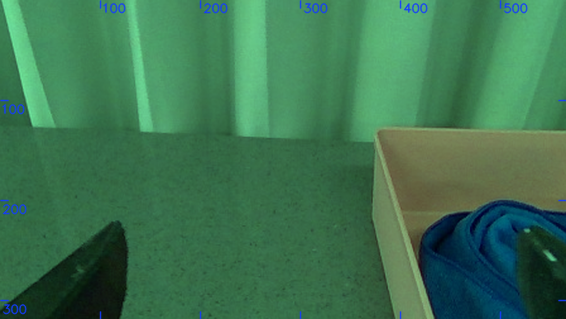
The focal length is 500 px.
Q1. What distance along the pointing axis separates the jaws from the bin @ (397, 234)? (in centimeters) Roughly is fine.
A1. 22

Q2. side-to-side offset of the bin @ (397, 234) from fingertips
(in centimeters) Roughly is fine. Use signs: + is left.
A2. -9

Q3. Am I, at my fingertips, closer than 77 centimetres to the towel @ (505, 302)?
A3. yes

